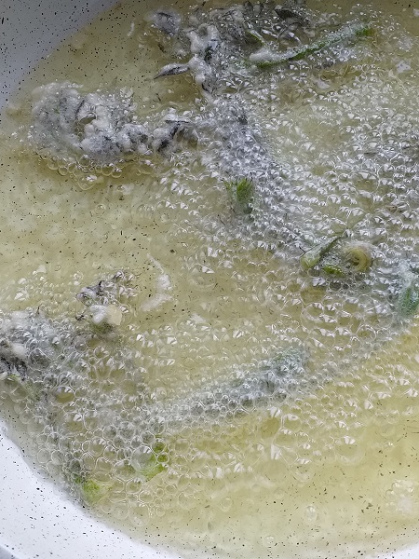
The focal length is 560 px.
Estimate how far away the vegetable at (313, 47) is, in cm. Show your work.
Edge pixels: (251, 62), (371, 28)
Physical size ≈ 5.8 cm
Size in the image = √((371 − 251)² + (62 − 28)²) = 125 px
Depth = focal length × physical size / size in the image = 560 × 5.8 / 125 = 26.0 cm
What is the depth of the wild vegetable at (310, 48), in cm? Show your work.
Edge pixels: (251, 62), (370, 28)
Physical size ≈ 5.8 cm
Size in the image = √((370 − 251)² + (62 − 28)²) = 124 px
Depth = focal length × physical size / size in the image = 560 × 5.8 / 124 = 26.2 cm
